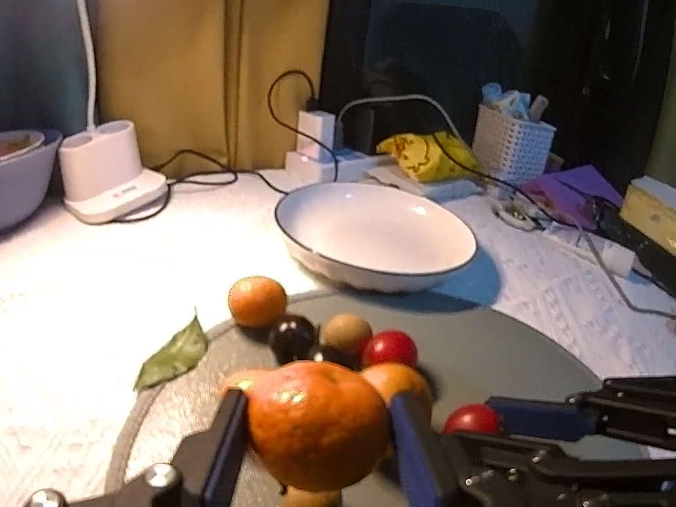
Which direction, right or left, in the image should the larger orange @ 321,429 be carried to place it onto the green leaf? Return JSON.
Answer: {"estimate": "left"}
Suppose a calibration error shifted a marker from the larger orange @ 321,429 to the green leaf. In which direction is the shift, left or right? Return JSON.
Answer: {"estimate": "left"}
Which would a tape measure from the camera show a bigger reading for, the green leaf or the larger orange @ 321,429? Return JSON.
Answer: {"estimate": "the green leaf"}
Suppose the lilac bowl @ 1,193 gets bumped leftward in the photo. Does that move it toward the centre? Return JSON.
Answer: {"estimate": "no"}
